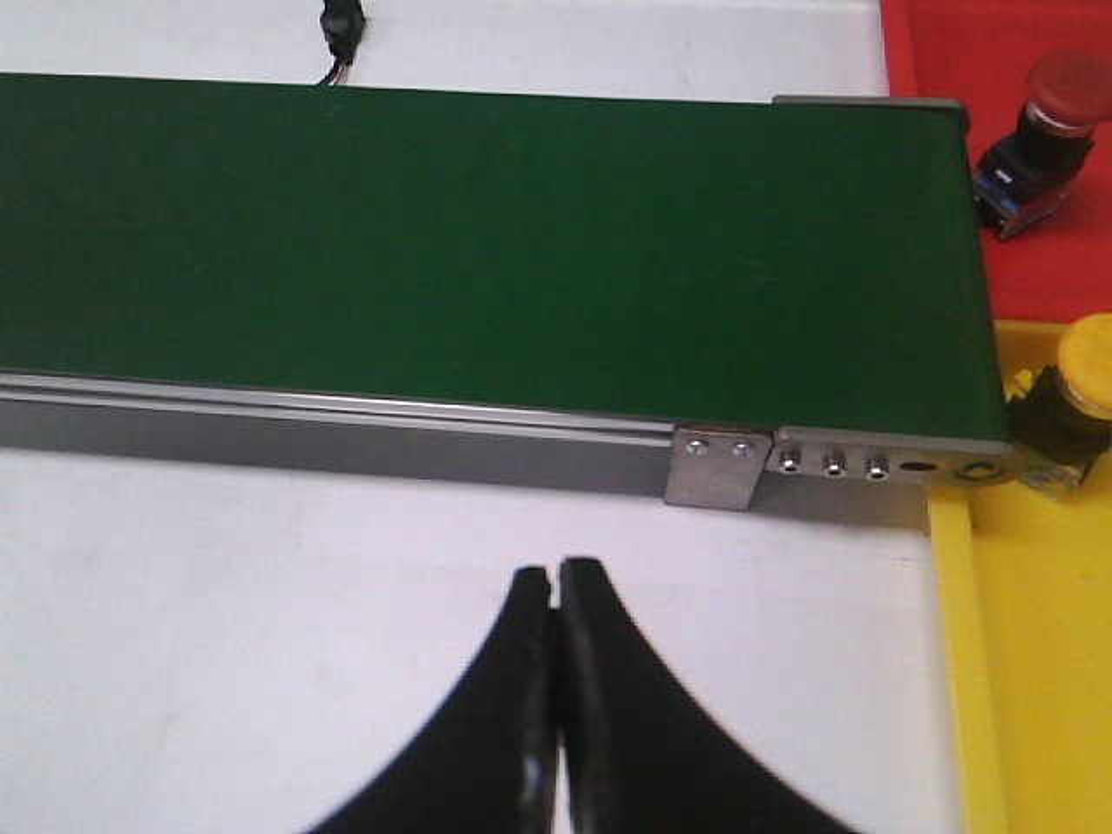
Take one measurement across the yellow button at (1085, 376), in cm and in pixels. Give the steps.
Actual span ≈ 3.2 cm
Endpoints: (1085, 318), (1085, 410)
Apparent span = 410 − 318 = 92 px
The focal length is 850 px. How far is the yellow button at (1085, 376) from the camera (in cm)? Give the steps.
Distance from the camera = focal length × actual span ÷ apparent span = 850 × 3.2 ÷ 92 = 29.6 cm
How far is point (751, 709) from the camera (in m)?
0.311
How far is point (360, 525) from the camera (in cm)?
35.3
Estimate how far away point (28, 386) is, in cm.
31.6
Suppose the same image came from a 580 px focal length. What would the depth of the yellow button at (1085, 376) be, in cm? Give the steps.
Distance from the camera = focal length × actual span ÷ apparent span = 580 × 3.2 ÷ 92 = 20.2 cm
